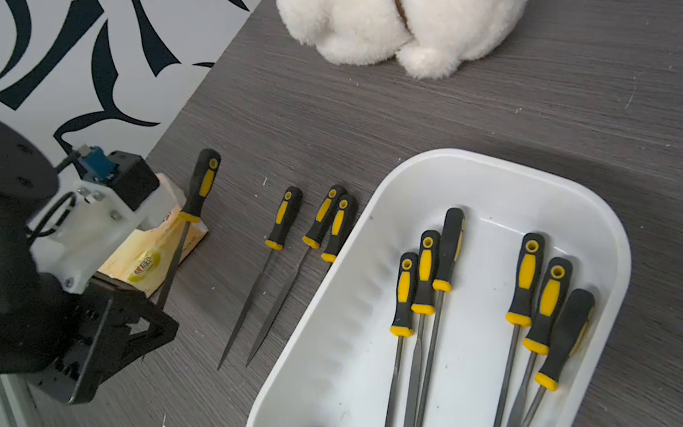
> need distance the white storage box at column 456, row 161 to the surface at column 489, row 189
approx 3.0 centimeters
> How far do you reckon the surface at column 167, row 292 is from the surface at column 112, row 109?
Close to 31.6 centimeters.
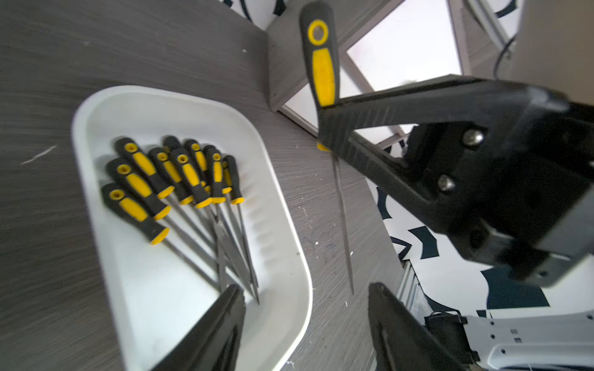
> need distance the shallow white plastic storage box at column 80, row 135 to the surface at column 481, row 105
approx 21.5 centimeters
> How far do you reckon the grey wood-grain tabletop at column 161, row 48 is from the surface at column 513, row 292?
Close to 99.5 centimeters.
